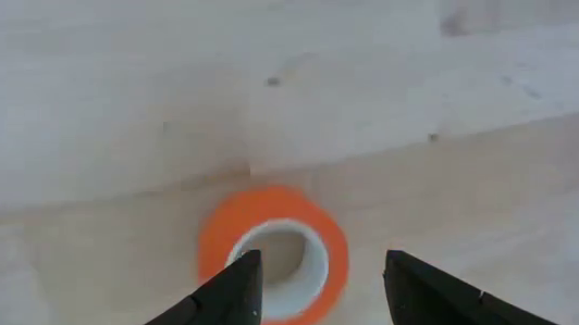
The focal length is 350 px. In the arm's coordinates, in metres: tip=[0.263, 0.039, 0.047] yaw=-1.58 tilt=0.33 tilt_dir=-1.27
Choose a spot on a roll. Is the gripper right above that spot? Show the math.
Roll: pixel (275, 261)
Where the gripper would land: (290, 230)
Offset right in the picture ≈ 0.001 m
Offset up in the picture ≈ -0.023 m
Picture right, in the arm's axes = (cos(yaw), sin(yaw)) = (cos(-1.58), sin(-1.58)) = (-0.009, -1.000)
Picture up, in the arm's axes = (-sin(yaw), cos(yaw)) = (1.000, -0.009)
Move = offset right * picture right + offset up * picture up = 0.001 * (-0.009, -1.000) + (-0.023) * (1.000, -0.009) = (-0.023, -0.001) m
Target = tip + move = (0.263, 0.039) + (-0.023, -0.001) = (0.240, 0.038) m
Distance to move = sqrt((-0.023)^2 + (-0.001)^2) = 0.023 m
Lined up (within 0.02 m)? 0.023 >= 0.02, so no
